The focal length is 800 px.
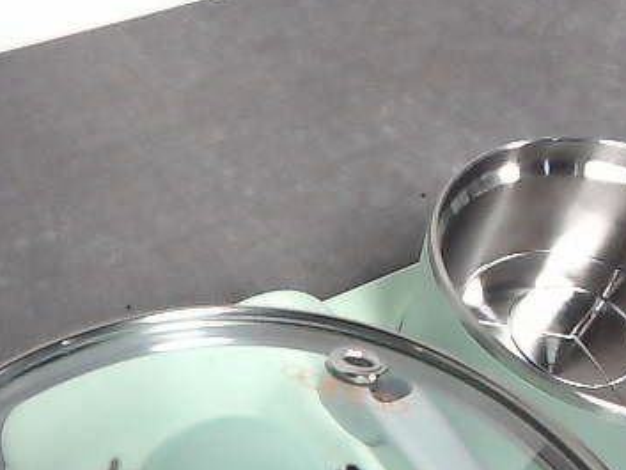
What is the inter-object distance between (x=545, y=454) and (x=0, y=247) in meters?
0.41

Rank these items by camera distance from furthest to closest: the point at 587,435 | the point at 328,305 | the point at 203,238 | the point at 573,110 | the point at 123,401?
the point at 573,110 > the point at 203,238 > the point at 328,305 > the point at 587,435 > the point at 123,401

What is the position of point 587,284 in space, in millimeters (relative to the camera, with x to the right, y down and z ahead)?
(136, 26, 418)

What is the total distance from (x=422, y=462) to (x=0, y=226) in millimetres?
405

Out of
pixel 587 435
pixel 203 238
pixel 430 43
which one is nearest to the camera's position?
pixel 587 435

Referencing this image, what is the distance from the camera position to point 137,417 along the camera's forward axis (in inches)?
6.82

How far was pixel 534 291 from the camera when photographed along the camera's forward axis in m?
0.41

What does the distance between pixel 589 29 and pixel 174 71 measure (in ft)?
1.19

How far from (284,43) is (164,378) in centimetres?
54.1

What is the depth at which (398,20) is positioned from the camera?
0.72 meters

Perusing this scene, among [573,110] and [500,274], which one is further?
[573,110]

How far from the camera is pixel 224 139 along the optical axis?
0.60 metres

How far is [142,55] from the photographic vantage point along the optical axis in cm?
65.6

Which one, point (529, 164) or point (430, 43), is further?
point (430, 43)

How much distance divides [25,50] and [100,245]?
22.5 centimetres

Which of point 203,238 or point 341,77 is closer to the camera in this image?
point 203,238

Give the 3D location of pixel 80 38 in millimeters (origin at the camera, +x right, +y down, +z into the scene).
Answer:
(-191, -162, 665)

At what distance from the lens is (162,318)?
0.609ft

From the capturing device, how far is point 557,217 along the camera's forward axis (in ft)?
1.34

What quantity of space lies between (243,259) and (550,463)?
13.93 inches

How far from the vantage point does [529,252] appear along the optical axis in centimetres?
41.0

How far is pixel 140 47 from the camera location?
665mm

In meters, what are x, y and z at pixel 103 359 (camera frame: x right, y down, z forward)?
(-0.048, 0.028, 0.179)
